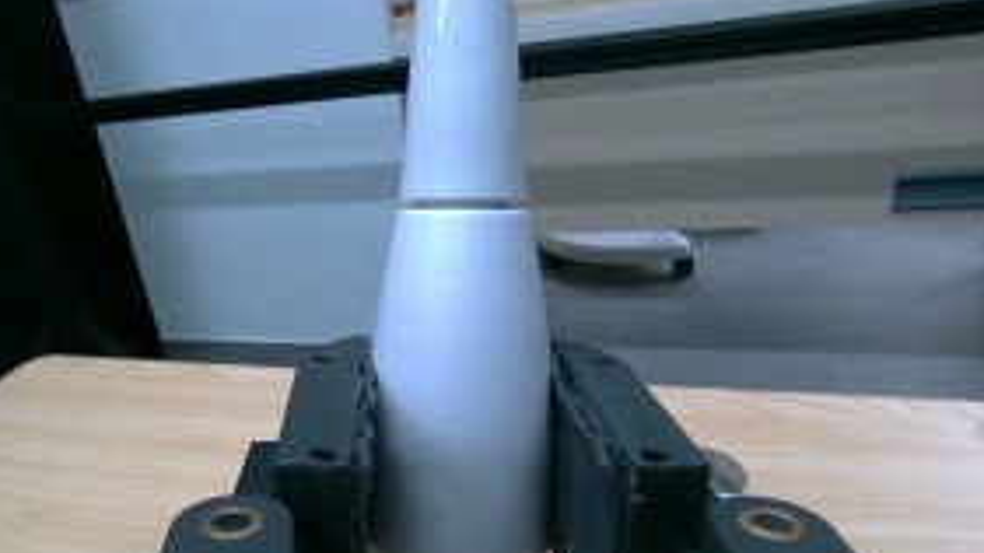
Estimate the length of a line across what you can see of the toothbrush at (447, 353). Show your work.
Physical span ≈ 2.2 cm
Edges: (372, 352), (547, 355)
Span in pixels = √((547 − 372)² + (355 − 352)²) = 175 px
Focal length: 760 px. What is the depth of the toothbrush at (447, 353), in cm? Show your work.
Depth = focal length × physical span ÷ span in pixels = 760 × 2.2 ÷ 175 = 9.6 cm
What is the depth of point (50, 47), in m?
1.388
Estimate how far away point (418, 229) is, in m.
0.095
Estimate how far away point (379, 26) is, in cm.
130.7
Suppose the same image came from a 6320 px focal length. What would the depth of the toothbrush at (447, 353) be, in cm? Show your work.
Depth = focal length × physical span ÷ span in pixels = 6320 × 2.2 ÷ 175 = 79.5 cm
